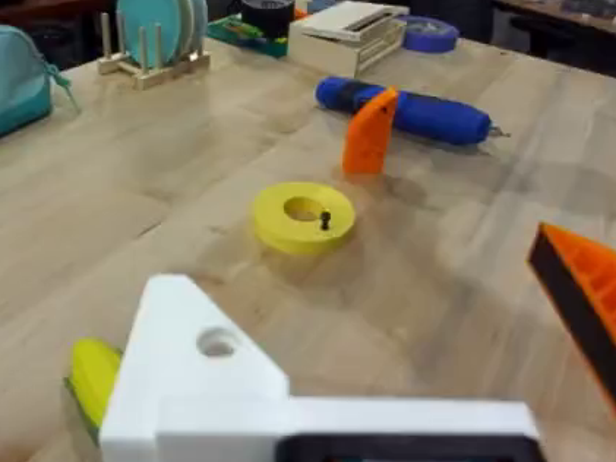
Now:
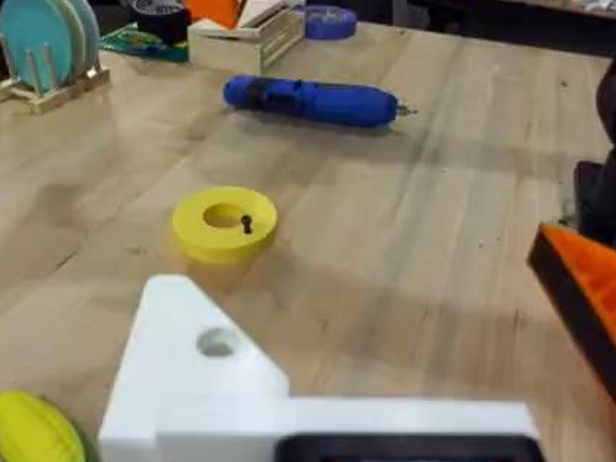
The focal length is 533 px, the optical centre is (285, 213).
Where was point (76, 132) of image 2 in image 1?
[173, 110]
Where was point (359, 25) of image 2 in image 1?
[459, 41]
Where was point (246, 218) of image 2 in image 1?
[325, 215]
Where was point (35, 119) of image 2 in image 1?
[137, 93]
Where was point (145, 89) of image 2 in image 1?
[241, 79]
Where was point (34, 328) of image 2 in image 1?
[116, 285]
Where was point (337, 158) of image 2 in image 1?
[421, 170]
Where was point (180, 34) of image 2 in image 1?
[281, 29]
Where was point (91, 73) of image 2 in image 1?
[193, 57]
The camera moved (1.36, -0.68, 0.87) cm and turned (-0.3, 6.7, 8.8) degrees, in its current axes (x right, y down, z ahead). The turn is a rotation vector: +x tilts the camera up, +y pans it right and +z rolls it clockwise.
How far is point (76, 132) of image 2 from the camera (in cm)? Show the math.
Same point in image 1: (173, 110)
Lens distortion: small
Without the rotation = (173, 110) rotated by (0.3, -6.7, -8.8) degrees = (91, 127)
Disparity in x = 91 - 76 = 15 px
Pixels from centre = 91 - 285 = -194 px
Depth = (focal length × move right - pixels from centre × move ahead) / disparity = (533 × 1.36 - (-194) × 0.87) / 15 = (724.88 - (-168.78)) / 15 = 893.66 / 15 = 59.6 cm
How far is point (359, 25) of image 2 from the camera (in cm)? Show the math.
Same point in image 1: (459, 41)
Lens distortion: small
Without the rotation = (459, 41) rotated by (0.3, -6.7, -8.8) degrees = (365, 23)
Disparity in x = 365 - 359 = 6 px, too small to triangulate
Depth ≈ 96.0 cm
